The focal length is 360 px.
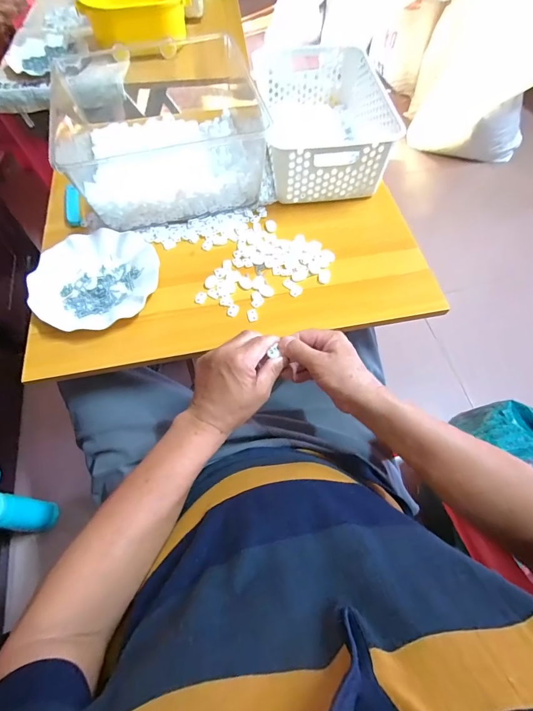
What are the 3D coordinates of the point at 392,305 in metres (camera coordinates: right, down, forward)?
(0.186, -0.074, 0.527)

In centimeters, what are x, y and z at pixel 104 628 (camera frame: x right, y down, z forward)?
(-13.7, 23.2, 30.4)

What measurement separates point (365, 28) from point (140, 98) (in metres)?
1.142

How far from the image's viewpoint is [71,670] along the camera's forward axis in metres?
0.259

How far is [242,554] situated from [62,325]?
39.1 centimetres

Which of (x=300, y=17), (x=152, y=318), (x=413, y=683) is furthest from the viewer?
(x=300, y=17)

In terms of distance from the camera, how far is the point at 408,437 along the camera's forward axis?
0.374 m

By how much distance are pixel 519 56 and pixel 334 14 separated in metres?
0.943

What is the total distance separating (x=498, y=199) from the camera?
4.978ft

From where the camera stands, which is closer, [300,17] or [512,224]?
[512,224]

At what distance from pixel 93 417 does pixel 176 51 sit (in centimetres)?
88.3

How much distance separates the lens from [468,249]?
1.708 m

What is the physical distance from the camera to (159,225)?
0.594 metres

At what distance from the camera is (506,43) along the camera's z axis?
4.104 feet

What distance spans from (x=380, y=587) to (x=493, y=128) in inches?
64.15

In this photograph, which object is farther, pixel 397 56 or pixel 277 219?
pixel 397 56

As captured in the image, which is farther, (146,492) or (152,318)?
(152,318)

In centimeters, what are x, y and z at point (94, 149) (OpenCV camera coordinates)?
(-30.2, -36.2, 62.8)

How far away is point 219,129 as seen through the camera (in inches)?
26.76

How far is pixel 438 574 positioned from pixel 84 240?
60.9 centimetres

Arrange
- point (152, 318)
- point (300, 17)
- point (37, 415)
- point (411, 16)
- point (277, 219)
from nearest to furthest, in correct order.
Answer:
point (152, 318) < point (277, 219) < point (37, 415) < point (411, 16) < point (300, 17)

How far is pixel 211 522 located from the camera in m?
0.326

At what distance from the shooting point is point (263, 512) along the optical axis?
0.315 metres
